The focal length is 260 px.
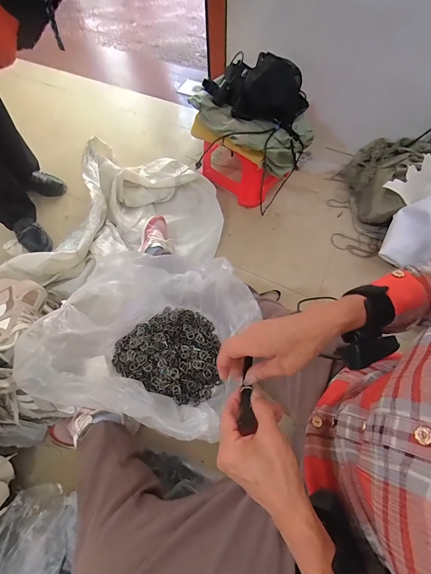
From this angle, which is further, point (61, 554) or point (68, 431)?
point (68, 431)

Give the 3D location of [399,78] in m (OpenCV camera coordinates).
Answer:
(0.670, -0.762, 0.954)

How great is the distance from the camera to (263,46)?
1.032 metres

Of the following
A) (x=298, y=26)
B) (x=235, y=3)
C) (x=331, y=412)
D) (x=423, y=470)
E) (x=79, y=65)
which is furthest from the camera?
(x=79, y=65)

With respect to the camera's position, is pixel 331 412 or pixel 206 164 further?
pixel 206 164

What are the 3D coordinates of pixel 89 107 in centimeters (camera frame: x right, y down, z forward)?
(-69.5, -98.9, 144.2)

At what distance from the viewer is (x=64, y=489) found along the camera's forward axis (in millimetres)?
567

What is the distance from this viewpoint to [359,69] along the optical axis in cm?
91.2

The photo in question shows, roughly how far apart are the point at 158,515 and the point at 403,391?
38.5 centimetres

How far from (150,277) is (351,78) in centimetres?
108.1

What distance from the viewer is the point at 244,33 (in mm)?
1034

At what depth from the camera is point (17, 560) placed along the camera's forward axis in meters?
0.497

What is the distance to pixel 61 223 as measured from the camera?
3.419 feet

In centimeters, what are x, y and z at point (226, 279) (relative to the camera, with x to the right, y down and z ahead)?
(2.0, -1.3, 49.2)

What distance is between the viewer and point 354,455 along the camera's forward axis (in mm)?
293

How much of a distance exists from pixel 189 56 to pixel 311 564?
6.895 feet

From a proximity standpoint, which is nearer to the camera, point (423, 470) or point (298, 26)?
point (423, 470)

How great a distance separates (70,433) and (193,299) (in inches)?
18.78

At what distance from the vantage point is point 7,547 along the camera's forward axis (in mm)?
514

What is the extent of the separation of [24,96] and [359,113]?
5.638 feet

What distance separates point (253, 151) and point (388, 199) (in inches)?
24.57

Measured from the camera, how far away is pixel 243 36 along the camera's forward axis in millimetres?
1056

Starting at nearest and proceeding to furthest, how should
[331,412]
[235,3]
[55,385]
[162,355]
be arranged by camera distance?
[331,412]
[55,385]
[162,355]
[235,3]
